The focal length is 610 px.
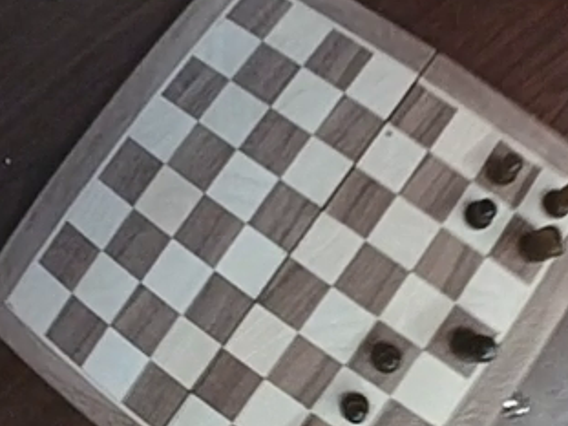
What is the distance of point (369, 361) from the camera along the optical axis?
0.317 m

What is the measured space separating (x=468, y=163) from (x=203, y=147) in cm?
15.0

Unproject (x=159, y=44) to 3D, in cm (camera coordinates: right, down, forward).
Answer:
(-7.8, -10.2, 36.4)

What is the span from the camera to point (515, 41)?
0.367 m

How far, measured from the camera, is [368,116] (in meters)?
0.341

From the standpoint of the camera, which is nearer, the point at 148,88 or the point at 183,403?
the point at 183,403

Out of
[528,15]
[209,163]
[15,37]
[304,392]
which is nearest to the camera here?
[304,392]

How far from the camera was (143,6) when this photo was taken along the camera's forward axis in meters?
0.398

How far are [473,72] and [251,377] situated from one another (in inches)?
8.96

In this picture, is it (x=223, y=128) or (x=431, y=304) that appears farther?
(x=223, y=128)

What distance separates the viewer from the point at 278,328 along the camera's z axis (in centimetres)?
32.5

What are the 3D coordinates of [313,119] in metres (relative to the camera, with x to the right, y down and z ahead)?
(0.016, -0.052, 0.344)

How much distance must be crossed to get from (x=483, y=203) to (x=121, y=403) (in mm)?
224

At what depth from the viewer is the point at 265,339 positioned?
0.325 metres

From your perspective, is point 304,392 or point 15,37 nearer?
point 304,392

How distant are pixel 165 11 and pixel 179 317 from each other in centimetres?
20.2

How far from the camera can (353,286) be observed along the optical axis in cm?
32.5

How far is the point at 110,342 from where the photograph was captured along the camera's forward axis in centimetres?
33.3

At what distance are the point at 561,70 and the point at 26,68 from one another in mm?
362

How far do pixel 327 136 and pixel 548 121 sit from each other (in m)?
0.141

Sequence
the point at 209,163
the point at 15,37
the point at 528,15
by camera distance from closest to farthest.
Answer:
the point at 209,163 < the point at 528,15 < the point at 15,37

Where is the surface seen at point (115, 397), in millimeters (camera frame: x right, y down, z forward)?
(-95, 102, 327)

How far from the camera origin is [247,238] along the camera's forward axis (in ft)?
1.101
